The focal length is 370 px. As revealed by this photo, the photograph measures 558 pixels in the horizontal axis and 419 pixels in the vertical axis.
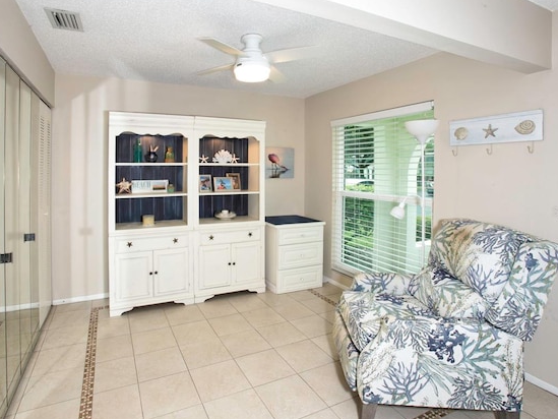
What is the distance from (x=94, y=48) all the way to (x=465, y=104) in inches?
121

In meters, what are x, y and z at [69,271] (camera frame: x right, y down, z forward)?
(-2.24, 0.66, 3.95)

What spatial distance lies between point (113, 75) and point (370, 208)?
122 inches

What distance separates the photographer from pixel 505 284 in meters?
2.02

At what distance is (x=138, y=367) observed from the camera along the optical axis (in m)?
2.69

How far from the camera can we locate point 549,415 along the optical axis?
2.19m

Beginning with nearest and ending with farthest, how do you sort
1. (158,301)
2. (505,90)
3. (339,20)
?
(339,20), (505,90), (158,301)

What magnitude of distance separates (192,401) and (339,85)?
3.55m

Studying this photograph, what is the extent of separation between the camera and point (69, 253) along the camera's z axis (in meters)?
3.94

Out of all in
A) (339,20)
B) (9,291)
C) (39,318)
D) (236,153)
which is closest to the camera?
(339,20)

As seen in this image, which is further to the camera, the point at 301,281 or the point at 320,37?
the point at 301,281

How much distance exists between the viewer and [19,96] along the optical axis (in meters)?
2.46

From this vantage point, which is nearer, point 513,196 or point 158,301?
point 513,196

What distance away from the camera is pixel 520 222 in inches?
100

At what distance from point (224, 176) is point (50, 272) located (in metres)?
2.12

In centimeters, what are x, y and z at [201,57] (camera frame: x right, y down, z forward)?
(-70, -137, 333)

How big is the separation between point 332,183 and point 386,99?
4.15 ft

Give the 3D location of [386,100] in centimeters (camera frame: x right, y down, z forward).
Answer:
(107, -109, 368)

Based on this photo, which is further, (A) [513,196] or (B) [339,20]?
(A) [513,196]

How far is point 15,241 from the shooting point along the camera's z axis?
2.36m

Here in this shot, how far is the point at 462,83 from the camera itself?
2.92 metres

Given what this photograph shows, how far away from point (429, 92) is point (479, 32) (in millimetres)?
1243

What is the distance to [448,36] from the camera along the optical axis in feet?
6.09
